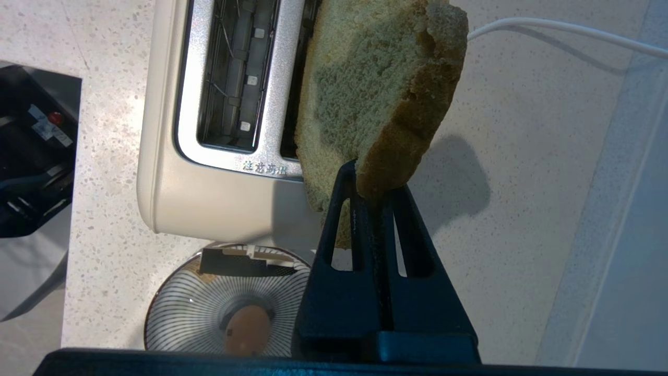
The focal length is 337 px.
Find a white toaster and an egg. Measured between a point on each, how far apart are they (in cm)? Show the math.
White toaster: at (208, 203), depth ≈ 17.3 cm
Egg: at (248, 330), depth ≈ 33.4 cm
Gap in the image plane ≈ 13.6 cm
Depth gap = 33.4 - 17.3 = 16.1 cm
Straight-line distance = √(gap in the image plane² + depth gap²) = √(13.6² + 16.1²) = 21.1 cm
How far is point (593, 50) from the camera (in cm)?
40.8
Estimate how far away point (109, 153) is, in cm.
30.4
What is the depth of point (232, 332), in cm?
33.1
